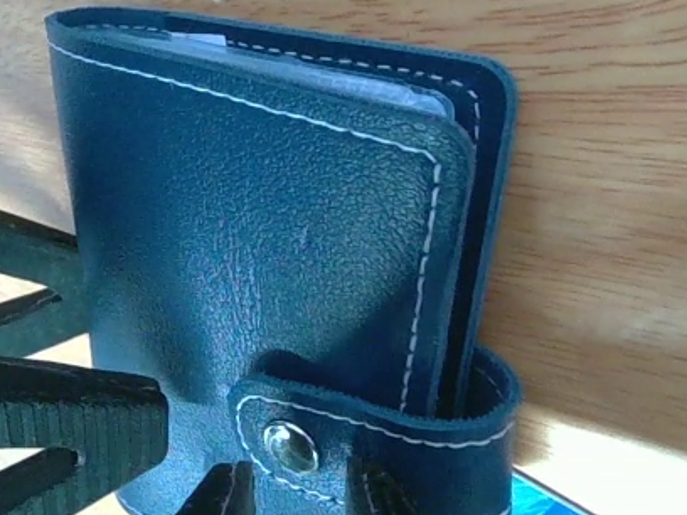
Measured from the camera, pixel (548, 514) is 102 mm away.
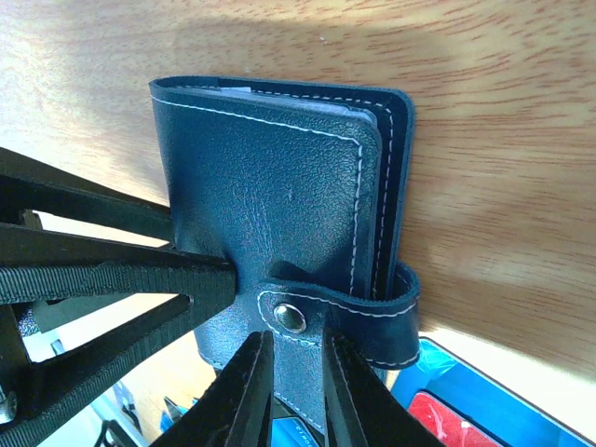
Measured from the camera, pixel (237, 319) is 123 mm away.
